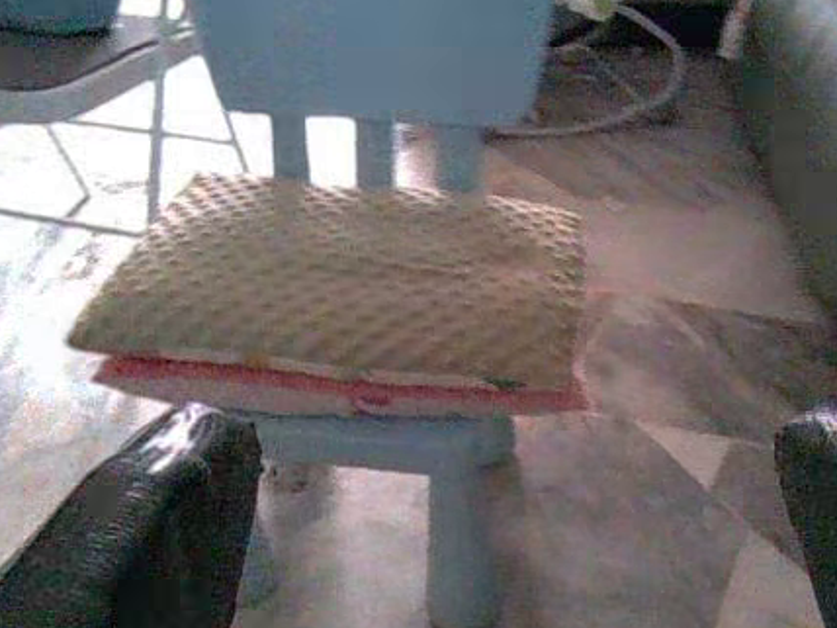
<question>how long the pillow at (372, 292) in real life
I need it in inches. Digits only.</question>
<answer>15.8</answer>
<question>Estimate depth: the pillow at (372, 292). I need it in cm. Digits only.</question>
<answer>66.4</answer>
